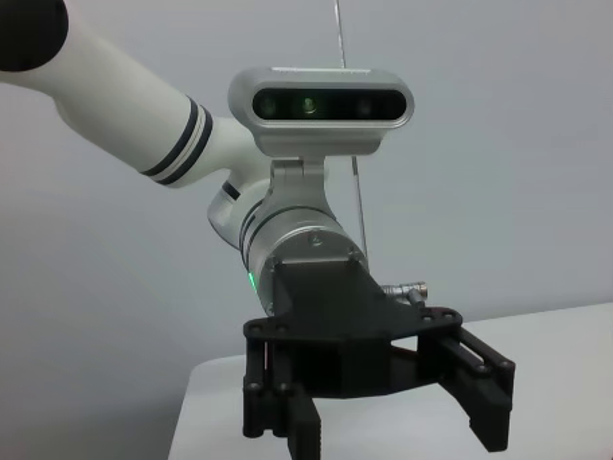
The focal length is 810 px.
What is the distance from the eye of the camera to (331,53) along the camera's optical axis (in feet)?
2.622

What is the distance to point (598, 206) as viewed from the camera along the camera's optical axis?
0.841 meters

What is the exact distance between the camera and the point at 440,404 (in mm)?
632

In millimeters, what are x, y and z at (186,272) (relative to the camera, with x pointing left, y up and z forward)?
(120, -42, 824)

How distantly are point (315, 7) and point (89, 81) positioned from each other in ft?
1.197

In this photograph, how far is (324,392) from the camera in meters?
0.342

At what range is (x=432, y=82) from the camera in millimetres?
810

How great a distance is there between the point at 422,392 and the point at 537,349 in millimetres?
136

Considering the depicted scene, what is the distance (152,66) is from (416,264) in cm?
32.9

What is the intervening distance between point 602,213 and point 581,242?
3.8cm

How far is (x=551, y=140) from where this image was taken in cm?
82.7

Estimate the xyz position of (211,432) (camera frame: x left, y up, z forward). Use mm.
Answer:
(72, -155, 635)

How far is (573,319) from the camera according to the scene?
0.809 m

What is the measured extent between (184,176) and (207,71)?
276 millimetres

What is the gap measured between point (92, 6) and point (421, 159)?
0.350 meters

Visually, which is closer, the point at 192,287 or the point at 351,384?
the point at 351,384

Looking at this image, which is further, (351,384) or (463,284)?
(463,284)

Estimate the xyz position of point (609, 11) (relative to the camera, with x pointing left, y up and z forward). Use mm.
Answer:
(-307, 221, 808)

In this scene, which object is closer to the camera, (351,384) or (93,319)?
(351,384)

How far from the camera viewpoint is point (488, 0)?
800 millimetres

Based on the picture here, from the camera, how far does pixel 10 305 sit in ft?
2.685
